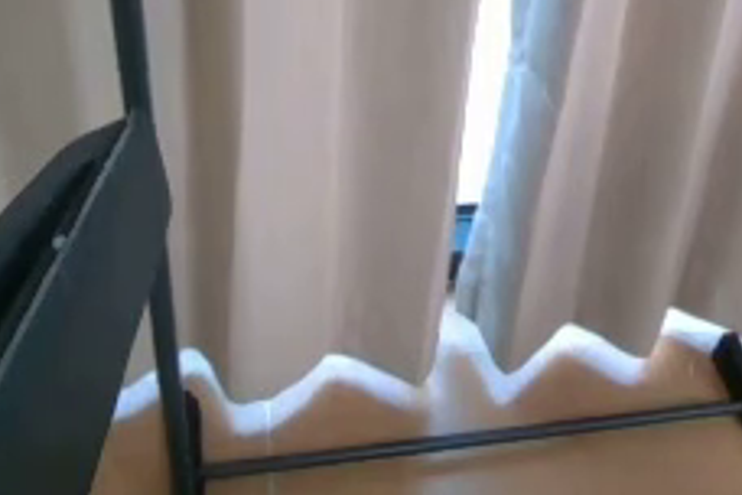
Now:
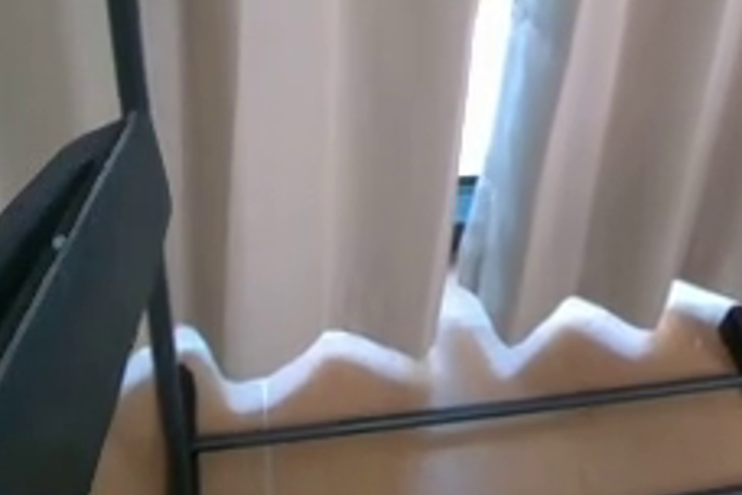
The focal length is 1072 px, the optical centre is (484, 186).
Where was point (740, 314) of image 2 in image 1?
[732, 342]
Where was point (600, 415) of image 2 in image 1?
[595, 441]
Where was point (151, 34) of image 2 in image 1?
[158, 79]
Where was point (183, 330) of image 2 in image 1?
[188, 353]
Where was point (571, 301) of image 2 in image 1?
[567, 328]
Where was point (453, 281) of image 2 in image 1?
[452, 308]
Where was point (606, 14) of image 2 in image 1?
[600, 58]
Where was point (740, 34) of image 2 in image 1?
[731, 75]
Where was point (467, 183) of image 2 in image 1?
[465, 212]
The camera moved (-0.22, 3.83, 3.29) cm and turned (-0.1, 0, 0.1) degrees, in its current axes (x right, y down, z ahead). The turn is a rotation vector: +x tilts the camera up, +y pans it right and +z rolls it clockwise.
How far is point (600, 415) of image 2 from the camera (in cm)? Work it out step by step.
Match in image 1: (595, 441)
Lens distortion: small
With the camera's turn undone = (595, 441) rotated by (0.1, 0, -0.1) degrees = (595, 439)
Shift in y = 439 - 415 = 24 px
Pixels from centre = 439 - 186 = 253 px
Depth = (focal length * move down - pixels from centre * move ahead) / shift = (1072 * 3.83 - 253 * 3.29) / 24 = (4105.76 - 832.37) / 24 = 3273.39 / 24 = 136.4 cm
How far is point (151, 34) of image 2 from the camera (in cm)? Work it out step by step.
Match in image 1: (158, 79)
Lens distortion: small
With the camera's turn undone = (158, 79) rotated by (0.1, 0, -0.1) degrees = (158, 78)
Shift in y = 78 - 34 = 44 px
Pixels from centre = 78 - 186 = -108 px
Depth = (focal length * move down - pixels from centre * move ahead) / shift = (1072 * 3.83 - (-108) * 3.29) / 44 = (4105.76 - (-355.32)) / 44 = 4461.08 / 44 = 101.4 cm
